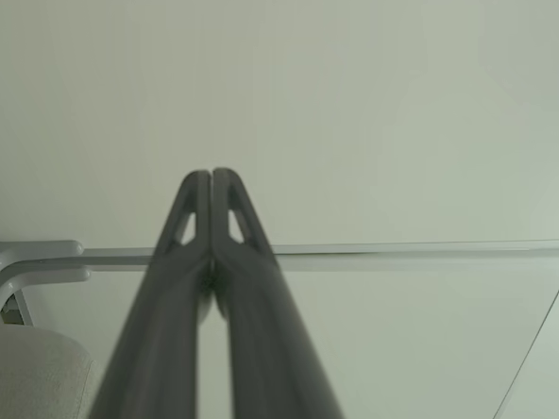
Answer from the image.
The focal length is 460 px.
### What's the camera depth reading for pixel [354, 263]? Reply in plain English.
Estimated at 95 centimetres.

### Compute the depth of pixel [392, 165] in camera coordinates. Reply in plain English.
Its depth is about 80 centimetres.

### Estimate depth: pixel [469, 32]. Reply in plain English.
It's about 66 centimetres away.

